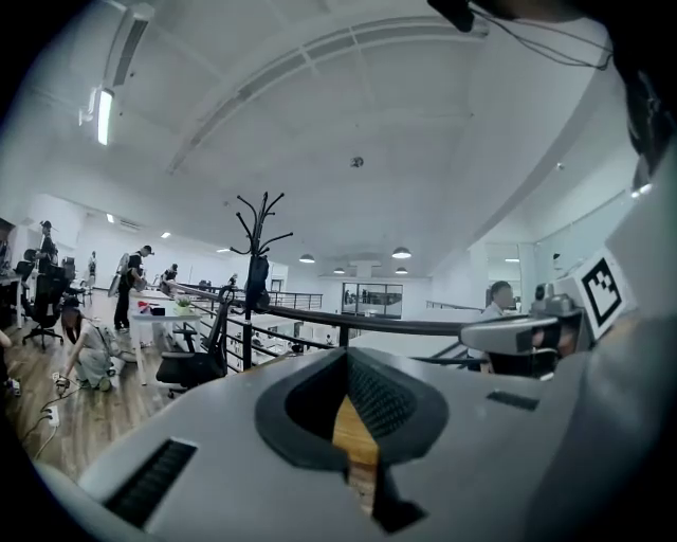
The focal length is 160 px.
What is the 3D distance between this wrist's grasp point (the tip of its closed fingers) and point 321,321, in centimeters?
103.1

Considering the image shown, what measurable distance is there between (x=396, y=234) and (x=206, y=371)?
545.7 cm

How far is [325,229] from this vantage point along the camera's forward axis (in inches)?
209.45

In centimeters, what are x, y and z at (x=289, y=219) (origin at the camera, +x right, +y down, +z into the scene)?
(-164.8, -161.4, 487.6)

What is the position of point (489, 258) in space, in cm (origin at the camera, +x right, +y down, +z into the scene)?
(325.2, -23.9, 274.8)

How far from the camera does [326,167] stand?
9.578ft

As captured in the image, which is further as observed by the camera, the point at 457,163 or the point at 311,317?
the point at 457,163

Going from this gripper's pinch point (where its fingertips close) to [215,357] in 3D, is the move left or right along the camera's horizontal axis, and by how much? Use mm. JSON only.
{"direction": "left", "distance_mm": 1053}

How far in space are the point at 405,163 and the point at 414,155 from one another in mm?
243

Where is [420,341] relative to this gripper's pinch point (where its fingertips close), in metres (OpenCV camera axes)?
(1.229, 1.059, 2.094)

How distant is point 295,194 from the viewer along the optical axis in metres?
3.743

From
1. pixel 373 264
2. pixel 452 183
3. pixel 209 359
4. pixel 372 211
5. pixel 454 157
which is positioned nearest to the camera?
pixel 209 359

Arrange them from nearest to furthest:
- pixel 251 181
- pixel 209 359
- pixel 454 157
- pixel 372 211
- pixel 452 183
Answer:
pixel 209 359 < pixel 454 157 < pixel 452 183 < pixel 251 181 < pixel 372 211

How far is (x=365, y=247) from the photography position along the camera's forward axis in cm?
621.9

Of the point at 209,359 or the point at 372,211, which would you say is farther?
the point at 372,211

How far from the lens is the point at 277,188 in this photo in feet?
11.595

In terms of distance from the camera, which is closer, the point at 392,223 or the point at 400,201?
the point at 400,201

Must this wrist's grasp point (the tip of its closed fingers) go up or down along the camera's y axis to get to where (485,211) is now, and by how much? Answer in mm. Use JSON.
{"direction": "up", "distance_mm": 895}

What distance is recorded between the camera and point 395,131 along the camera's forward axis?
2014 mm

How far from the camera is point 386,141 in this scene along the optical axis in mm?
2216

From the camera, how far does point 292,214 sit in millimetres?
4577

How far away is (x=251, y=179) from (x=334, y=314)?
3.768m

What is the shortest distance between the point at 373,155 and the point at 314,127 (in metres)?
1.148

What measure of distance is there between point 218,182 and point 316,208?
2.620 m

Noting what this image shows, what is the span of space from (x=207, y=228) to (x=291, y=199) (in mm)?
2364

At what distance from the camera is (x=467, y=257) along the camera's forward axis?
9.882 ft

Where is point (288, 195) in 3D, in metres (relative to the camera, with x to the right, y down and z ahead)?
(-1.342, -1.913, 3.773)
